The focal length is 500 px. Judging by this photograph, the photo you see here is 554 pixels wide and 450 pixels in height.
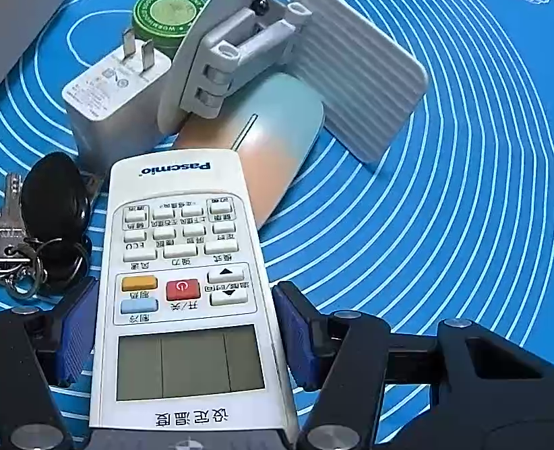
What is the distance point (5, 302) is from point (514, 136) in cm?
30.5

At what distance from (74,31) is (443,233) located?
248 millimetres

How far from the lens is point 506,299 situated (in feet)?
0.800

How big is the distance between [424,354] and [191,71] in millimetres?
158

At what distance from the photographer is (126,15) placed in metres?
0.292

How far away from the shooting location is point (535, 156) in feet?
0.958

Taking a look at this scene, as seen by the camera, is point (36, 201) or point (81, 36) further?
point (81, 36)

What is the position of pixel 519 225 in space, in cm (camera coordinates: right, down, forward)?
(14.1, 0.3, 26.6)

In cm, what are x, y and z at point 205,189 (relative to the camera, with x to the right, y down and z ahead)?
(-2.3, -1.1, 16.1)

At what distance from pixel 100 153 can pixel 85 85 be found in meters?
0.032

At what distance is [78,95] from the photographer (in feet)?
0.655

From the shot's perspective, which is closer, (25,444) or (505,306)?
(25,444)

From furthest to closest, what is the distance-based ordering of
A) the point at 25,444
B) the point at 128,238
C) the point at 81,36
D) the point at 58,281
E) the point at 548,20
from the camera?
the point at 548,20 > the point at 81,36 > the point at 58,281 > the point at 128,238 > the point at 25,444

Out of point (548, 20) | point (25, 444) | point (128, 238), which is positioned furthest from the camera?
point (548, 20)

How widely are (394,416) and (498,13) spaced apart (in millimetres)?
323

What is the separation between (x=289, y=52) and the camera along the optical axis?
0.261 metres

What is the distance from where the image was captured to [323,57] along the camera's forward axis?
254 millimetres

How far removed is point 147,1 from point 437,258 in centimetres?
22.2

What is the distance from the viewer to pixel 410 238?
250 millimetres

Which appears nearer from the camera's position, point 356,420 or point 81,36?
point 356,420

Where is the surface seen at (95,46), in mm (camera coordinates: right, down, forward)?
(-108, -108, 276)

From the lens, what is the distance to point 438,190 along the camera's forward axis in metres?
0.267

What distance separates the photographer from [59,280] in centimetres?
20.0
